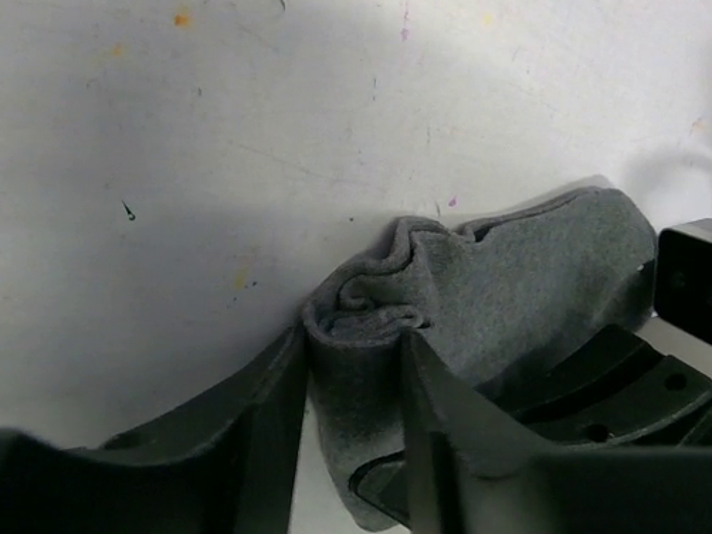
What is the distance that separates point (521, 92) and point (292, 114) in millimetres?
87

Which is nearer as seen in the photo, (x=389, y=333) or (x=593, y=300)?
(x=389, y=333)

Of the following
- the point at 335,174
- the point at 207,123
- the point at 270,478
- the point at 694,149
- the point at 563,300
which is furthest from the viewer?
the point at 694,149

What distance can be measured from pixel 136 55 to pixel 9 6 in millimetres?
20

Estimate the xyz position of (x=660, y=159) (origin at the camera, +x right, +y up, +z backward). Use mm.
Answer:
(147, 52, -263)

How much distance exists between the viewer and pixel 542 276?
20.7 cm

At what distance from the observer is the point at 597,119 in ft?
0.704

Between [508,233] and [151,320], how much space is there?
11.9cm

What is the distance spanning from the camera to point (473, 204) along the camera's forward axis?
0.599 ft

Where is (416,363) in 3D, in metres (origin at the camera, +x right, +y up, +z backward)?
(0.013, -0.020, -0.115)

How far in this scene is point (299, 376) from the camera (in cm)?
11.7

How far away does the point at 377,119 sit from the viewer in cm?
14.5

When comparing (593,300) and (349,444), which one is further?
(593,300)

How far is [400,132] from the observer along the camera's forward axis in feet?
0.498

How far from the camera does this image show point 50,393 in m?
0.115

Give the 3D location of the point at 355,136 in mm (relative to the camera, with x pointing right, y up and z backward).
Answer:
(0, 33, -143)

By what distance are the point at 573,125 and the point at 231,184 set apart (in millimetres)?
140

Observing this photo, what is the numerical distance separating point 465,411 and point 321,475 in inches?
4.18

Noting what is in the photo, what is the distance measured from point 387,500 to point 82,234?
0.377ft

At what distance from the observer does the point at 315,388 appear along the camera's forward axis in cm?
15.5

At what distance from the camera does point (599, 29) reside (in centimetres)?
19.4

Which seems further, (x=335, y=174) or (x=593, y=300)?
(x=593, y=300)

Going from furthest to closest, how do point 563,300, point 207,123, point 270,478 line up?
point 563,300 → point 207,123 → point 270,478
